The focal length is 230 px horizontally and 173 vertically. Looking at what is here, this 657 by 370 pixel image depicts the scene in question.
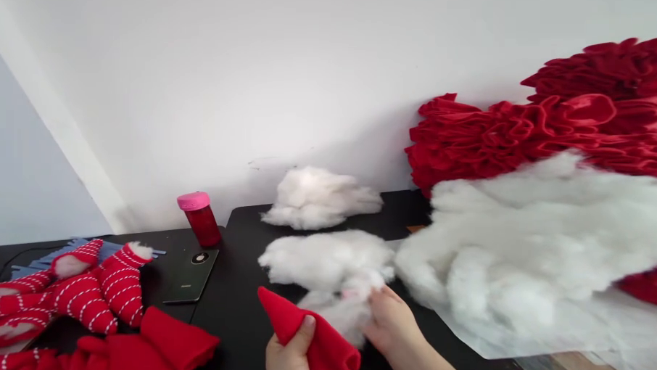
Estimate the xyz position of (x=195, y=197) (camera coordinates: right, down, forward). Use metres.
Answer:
(-0.315, 0.044, 0.493)

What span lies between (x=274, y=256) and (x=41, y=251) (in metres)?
0.708

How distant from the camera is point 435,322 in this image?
1.345 feet

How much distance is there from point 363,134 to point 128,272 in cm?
81.0

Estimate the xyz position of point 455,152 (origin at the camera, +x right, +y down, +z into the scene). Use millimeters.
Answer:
(267, -99, 586)

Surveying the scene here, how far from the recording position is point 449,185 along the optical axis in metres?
0.559

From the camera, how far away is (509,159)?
0.505 metres

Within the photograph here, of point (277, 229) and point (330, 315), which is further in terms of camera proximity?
point (277, 229)

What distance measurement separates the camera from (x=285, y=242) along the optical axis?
511 millimetres

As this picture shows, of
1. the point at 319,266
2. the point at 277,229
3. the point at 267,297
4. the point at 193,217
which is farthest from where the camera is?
the point at 277,229

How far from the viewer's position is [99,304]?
0.334 meters

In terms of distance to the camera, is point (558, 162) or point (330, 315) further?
point (558, 162)

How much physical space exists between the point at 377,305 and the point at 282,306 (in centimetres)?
12.1

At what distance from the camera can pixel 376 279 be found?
0.375 meters

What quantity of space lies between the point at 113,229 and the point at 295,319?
691mm

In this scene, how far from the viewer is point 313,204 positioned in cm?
61.2

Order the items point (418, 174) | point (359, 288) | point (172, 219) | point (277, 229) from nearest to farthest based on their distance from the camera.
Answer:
point (359, 288), point (277, 229), point (418, 174), point (172, 219)

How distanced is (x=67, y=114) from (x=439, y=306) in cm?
103.8

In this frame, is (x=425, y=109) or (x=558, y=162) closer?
(x=558, y=162)

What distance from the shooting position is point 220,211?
2.389 feet

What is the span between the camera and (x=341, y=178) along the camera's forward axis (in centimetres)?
62.3

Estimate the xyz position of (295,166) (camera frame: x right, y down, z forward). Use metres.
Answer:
(-0.109, -0.082, 0.739)

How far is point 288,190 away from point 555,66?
677 mm
